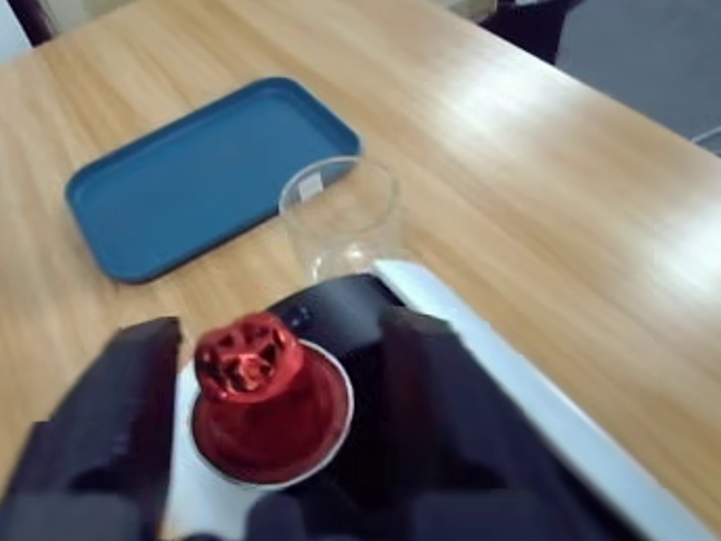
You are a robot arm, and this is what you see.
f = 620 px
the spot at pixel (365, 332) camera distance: 143 millimeters
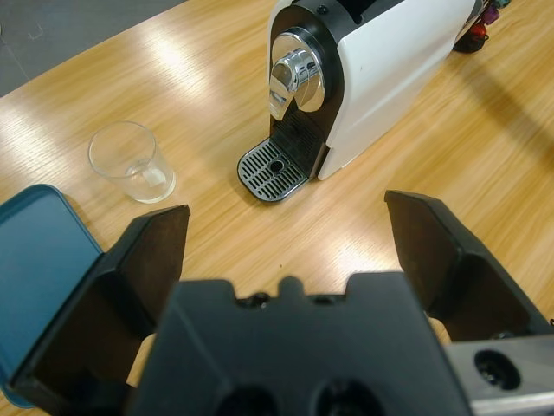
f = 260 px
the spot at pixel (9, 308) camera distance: 301 millimeters
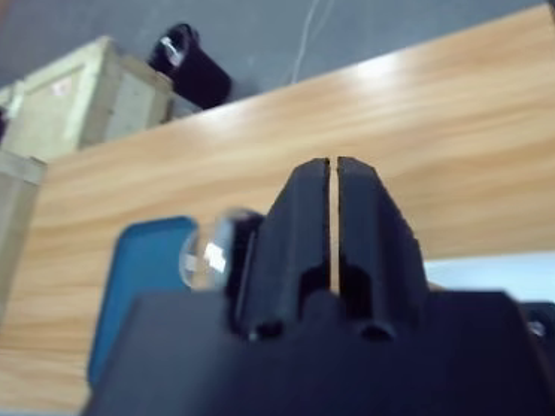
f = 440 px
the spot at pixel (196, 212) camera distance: 651 millimeters
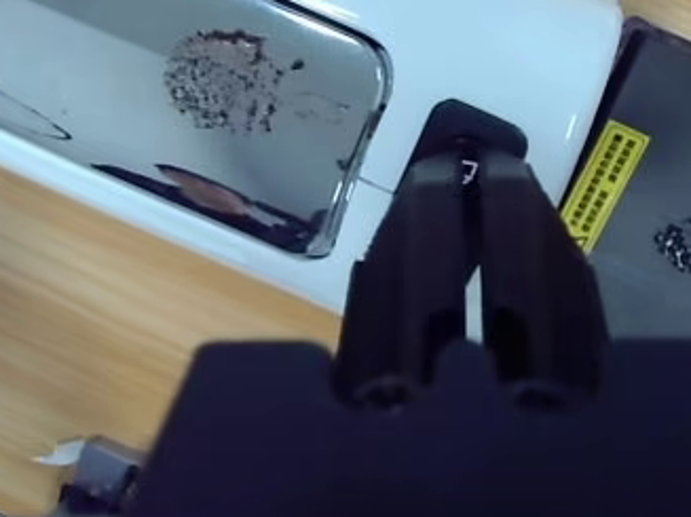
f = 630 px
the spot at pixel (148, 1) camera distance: 130 millimeters
